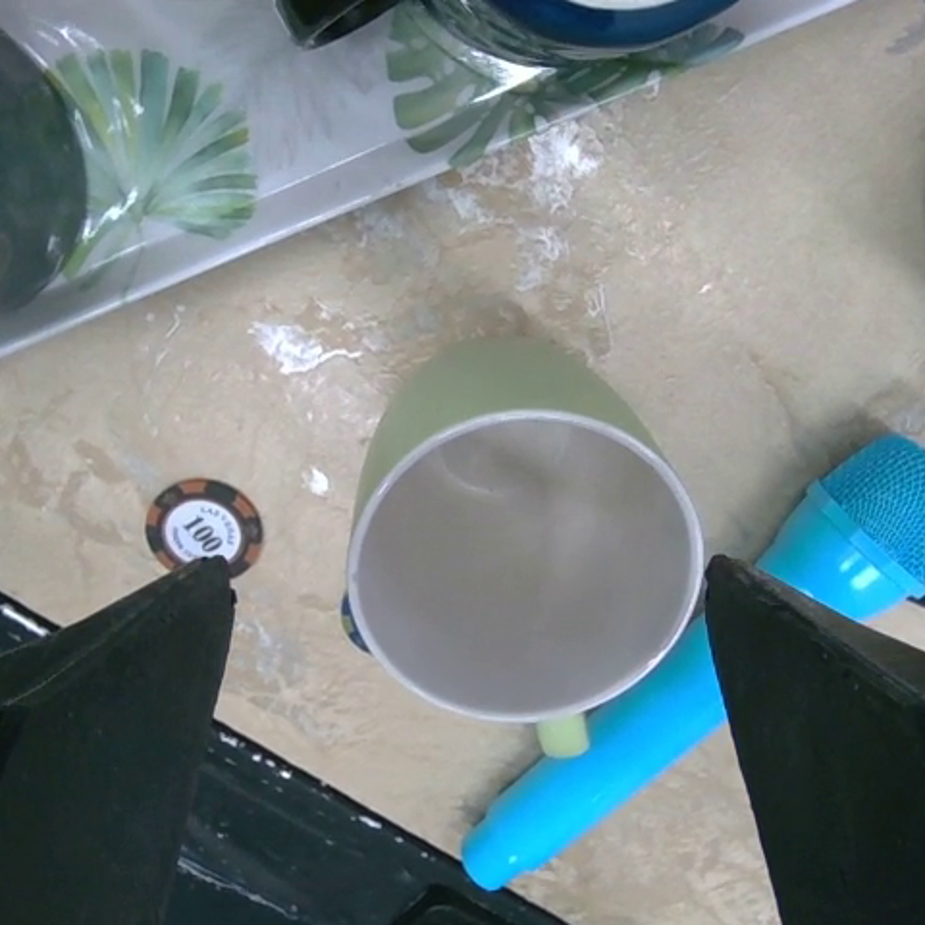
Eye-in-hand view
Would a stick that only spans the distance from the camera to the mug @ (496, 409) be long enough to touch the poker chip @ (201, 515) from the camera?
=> No.
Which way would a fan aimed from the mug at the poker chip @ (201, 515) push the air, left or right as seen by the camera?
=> Left.
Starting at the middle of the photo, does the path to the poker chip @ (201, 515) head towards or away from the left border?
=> Towards.
